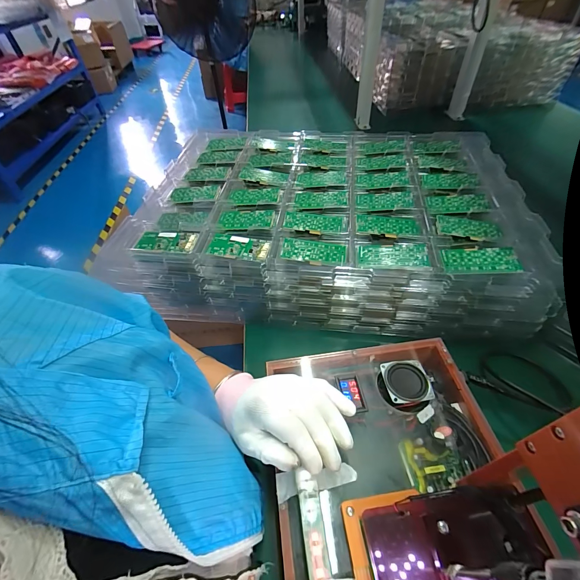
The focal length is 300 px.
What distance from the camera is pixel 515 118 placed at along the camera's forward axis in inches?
38.67

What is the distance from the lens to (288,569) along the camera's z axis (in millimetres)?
259

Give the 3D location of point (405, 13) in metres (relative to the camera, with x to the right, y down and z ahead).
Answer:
(0.518, -1.240, 1.350)

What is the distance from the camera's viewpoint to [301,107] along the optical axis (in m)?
1.233

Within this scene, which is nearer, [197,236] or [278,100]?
[197,236]

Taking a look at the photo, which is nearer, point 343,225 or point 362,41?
point 343,225

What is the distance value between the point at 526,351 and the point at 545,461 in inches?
13.38

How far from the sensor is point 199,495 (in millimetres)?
214

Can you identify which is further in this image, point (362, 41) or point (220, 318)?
point (362, 41)

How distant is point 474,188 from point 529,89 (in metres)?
0.939

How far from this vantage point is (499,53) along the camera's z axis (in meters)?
0.941

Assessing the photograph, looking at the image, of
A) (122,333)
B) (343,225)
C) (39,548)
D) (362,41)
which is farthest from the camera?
(362,41)

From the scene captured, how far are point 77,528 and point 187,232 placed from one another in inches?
16.16

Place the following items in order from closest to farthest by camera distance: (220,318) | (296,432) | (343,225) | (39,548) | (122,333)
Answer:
(39,548), (122,333), (296,432), (343,225), (220,318)

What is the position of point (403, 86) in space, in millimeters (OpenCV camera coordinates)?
(385, -687, 1019)

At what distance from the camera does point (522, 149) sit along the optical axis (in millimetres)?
964

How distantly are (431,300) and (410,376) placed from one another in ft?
0.388

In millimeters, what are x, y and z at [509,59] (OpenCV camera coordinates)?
(695, -732, 955)

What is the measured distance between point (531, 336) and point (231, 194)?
21.00 inches

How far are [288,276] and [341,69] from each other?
5.642ft

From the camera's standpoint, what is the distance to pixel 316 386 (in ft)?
1.020

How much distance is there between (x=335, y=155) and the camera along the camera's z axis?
63.9cm

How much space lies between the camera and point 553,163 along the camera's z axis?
941 mm
